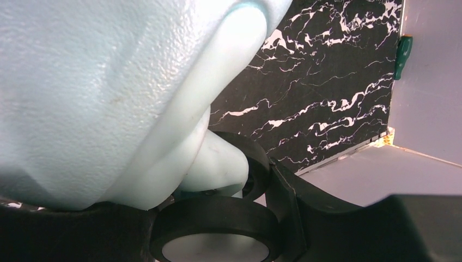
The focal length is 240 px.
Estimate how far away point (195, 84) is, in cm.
6.3
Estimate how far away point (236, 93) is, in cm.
33.4
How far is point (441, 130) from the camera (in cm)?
46.7
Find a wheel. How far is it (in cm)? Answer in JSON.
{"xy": [212, 228], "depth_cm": 8.7}
